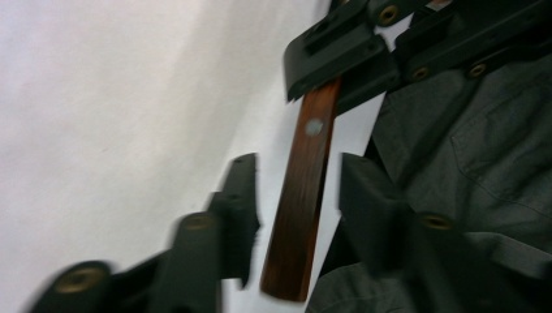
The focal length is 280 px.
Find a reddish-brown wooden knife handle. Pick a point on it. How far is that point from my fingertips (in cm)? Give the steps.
Where the fingertips would meet: pixel (299, 175), depth ≈ 11.4 cm
Reddish-brown wooden knife handle: pixel (288, 261), depth ≈ 10.7 cm
Ahead = object depth - fingertip depth = 10.7 - 11.4 = -0.7 cm
Right of the fingertips ≈ -0.5 cm
Down from the fingertips ≈ 3.2 cm
Total distance = √(ahead² + right² + down²) = √((-0.7)² + (-0.5)² + 3.2²) = 3.3 cm
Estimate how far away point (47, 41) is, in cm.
14.7
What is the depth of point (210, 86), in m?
0.165
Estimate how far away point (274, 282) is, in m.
0.106
